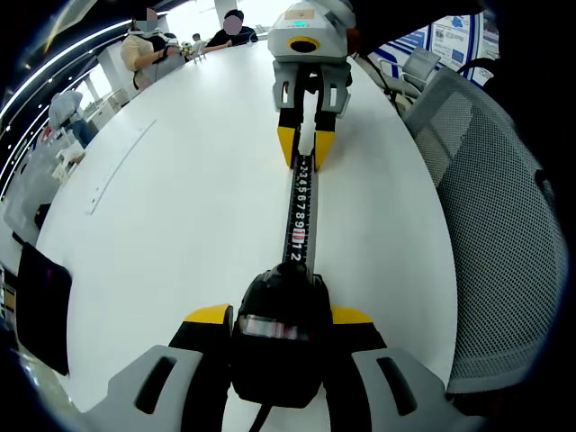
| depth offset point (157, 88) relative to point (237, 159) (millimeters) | 362 |
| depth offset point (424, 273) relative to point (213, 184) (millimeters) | -80 |
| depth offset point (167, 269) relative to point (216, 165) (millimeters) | -73 |
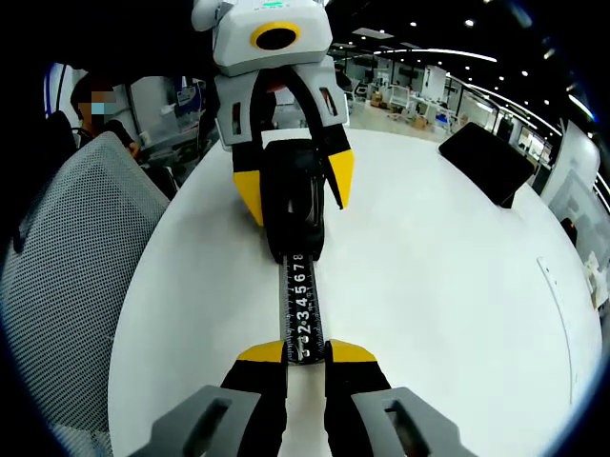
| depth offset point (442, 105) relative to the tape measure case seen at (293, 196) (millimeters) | 2902 |
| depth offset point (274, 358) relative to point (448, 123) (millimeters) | -2814 |
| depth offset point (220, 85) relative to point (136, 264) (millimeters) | -86 |
